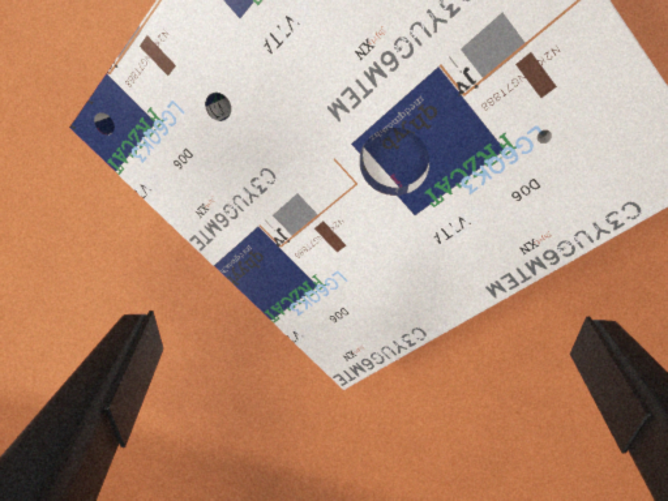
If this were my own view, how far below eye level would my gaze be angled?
60°.

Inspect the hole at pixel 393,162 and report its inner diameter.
3 cm.

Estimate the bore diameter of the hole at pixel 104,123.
1 cm.

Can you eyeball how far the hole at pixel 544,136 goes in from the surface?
1 cm.

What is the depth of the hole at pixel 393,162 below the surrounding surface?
1 cm.

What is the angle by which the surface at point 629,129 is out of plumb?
90°.

